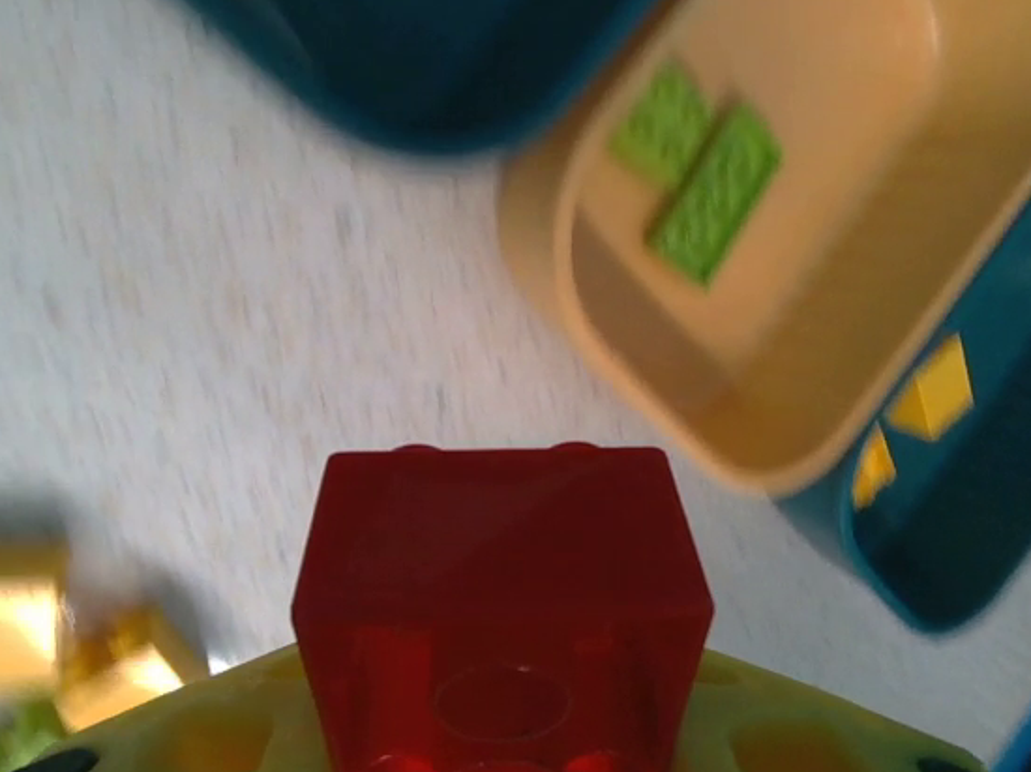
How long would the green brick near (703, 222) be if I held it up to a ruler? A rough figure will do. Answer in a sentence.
The longest measurement of the green brick near (703, 222) is around 64 mm.
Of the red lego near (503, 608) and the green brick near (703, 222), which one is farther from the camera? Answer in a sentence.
Comparing the green brick near (703, 222) with the red lego near (503, 608), the object at greater depth is the green brick.
